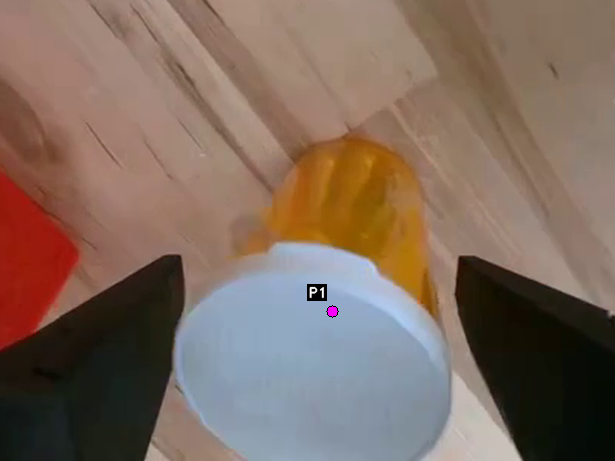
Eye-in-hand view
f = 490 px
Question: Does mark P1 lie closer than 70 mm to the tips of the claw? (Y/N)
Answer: Y

